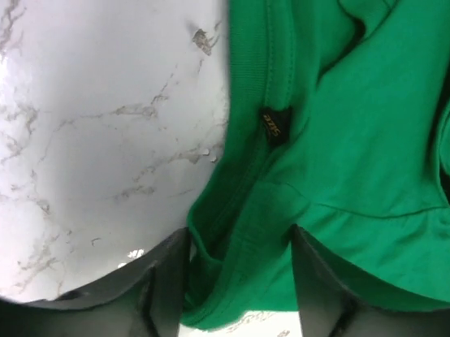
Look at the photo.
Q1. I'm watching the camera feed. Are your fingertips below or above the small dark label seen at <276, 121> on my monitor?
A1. Below.

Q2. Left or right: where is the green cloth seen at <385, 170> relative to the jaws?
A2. Right.

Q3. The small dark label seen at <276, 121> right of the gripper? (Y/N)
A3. Y.

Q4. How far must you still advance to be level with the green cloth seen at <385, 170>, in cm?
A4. Roughly 5.4 centimeters.

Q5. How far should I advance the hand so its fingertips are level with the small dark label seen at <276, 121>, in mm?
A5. Roughly 35 millimeters.

